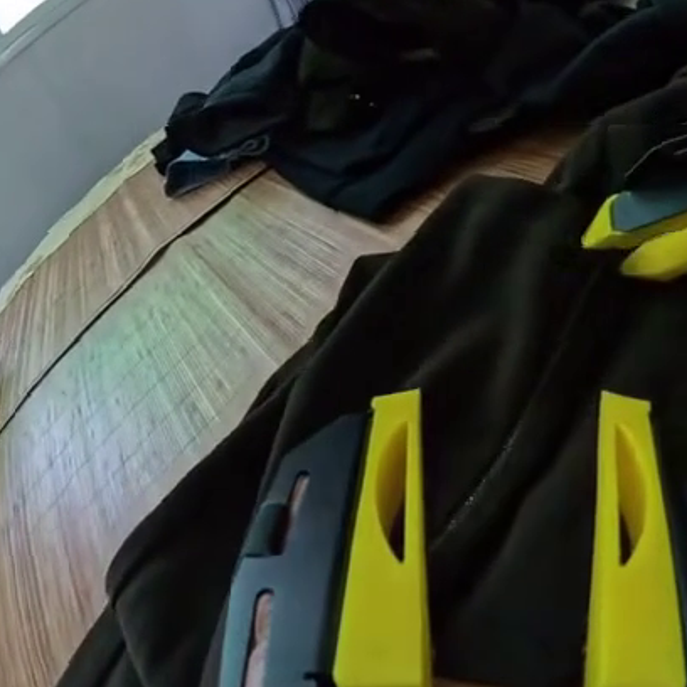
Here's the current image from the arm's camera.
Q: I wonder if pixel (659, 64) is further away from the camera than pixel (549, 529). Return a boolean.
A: True
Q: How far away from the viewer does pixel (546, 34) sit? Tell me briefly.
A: The distance between the lens and pixel (546, 34) is 0.453 m.
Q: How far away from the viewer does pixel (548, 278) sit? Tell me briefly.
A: The camera is separated from pixel (548, 278) by 0.284 m.
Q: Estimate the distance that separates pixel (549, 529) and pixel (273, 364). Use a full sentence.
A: A string stretched from pixel (549, 529) to pixel (273, 364) would measure 0.296 m.
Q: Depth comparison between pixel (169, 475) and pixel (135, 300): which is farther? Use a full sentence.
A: Between pixel (169, 475) and pixel (135, 300), the one lying at greater depth is pixel (135, 300).
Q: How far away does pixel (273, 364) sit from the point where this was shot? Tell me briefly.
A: The z-distance from the camera to pixel (273, 364) is 0.440 m.
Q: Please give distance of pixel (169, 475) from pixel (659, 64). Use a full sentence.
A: The actual distance between pixel (169, 475) and pixel (659, 64) is close to 0.604 m.
